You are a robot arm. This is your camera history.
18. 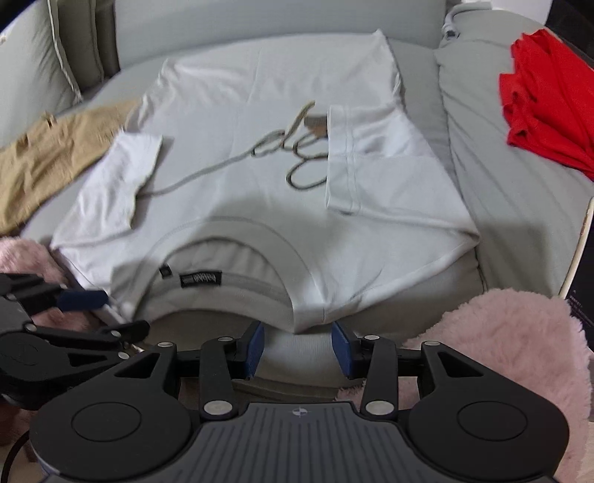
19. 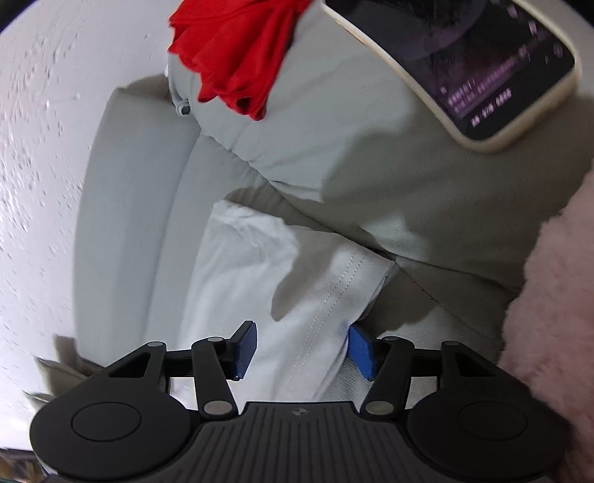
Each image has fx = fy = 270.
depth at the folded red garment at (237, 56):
18.8 cm
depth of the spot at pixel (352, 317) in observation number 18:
18.5 cm
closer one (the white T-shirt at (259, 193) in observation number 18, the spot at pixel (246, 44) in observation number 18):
the white T-shirt at (259, 193) in observation number 18
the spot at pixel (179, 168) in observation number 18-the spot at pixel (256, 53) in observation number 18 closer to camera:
the spot at pixel (179, 168) in observation number 18
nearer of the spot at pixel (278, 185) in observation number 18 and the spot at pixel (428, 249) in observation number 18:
the spot at pixel (428, 249) in observation number 18
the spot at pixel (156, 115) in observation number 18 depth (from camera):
34.7 cm
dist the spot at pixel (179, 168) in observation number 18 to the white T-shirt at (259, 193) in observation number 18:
10.9 cm
